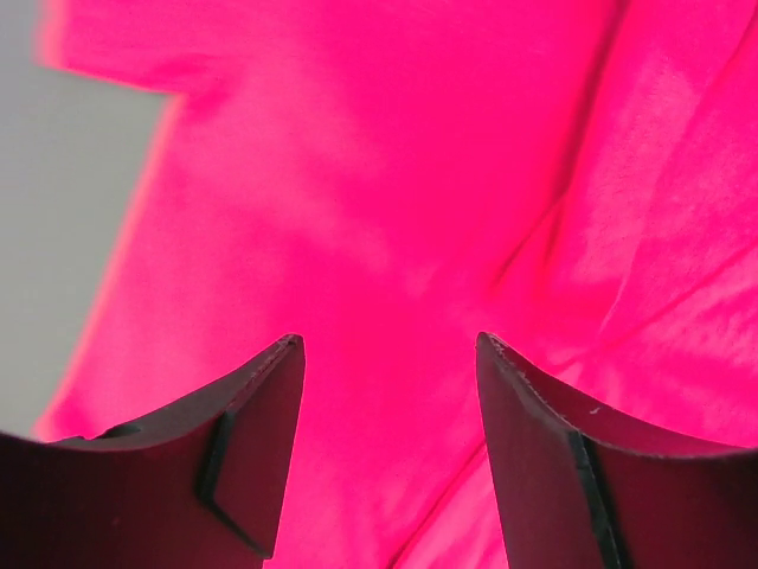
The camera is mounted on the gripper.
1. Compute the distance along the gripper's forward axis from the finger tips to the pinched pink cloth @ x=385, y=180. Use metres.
0.103
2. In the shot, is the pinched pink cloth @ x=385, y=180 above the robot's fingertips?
yes
